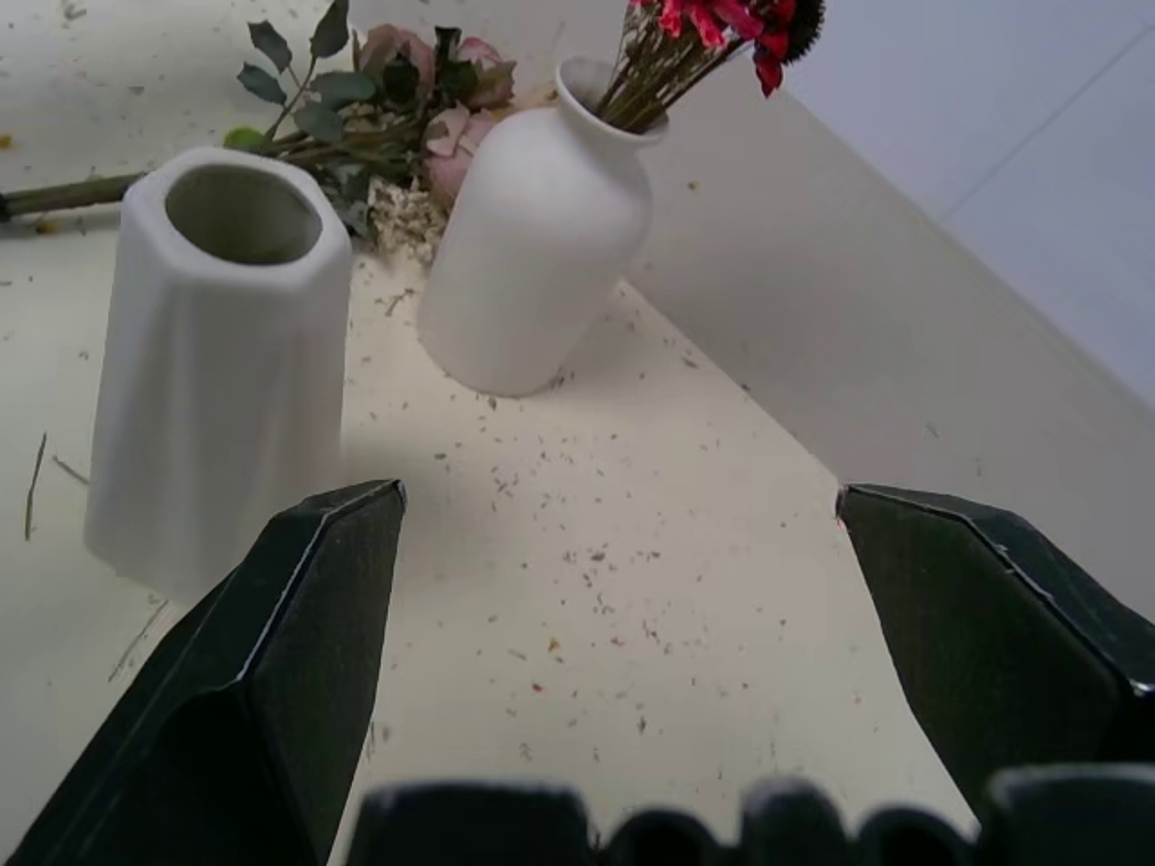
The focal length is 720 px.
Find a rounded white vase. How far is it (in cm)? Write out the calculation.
Position in the image: (551, 217)
Opposite edges: (467, 181), (620, 277)
Size in the image = sqrt((620 - 467)^2 + (277 - 181)^2) = 181 px
Physical size ≈ 7.1 cm
Depth = focal length * physical size / size in the image = 720 * 7.1 / 181 = 28.2 cm
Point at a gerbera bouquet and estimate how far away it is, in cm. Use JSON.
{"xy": [675, 40], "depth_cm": 22.6}
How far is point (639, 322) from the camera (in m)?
0.420
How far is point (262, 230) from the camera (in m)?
0.165
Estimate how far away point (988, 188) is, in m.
0.612
